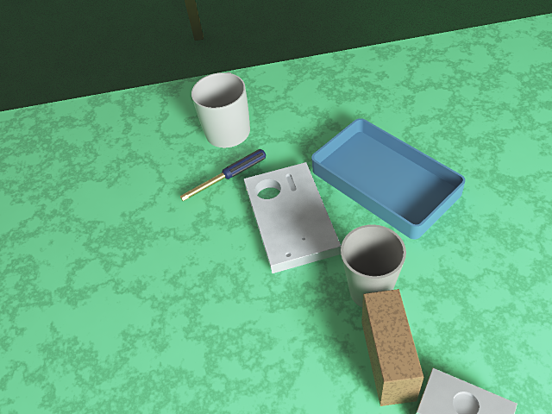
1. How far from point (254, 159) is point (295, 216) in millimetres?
134mm
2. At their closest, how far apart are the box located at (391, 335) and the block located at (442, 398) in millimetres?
4mm
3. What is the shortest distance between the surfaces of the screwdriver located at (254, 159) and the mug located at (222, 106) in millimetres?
40mm
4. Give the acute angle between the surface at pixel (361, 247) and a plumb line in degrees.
7°
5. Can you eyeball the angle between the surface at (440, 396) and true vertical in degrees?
90°
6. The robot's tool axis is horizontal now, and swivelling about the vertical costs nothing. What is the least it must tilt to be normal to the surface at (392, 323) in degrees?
90°
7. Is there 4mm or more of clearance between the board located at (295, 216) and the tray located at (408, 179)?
yes
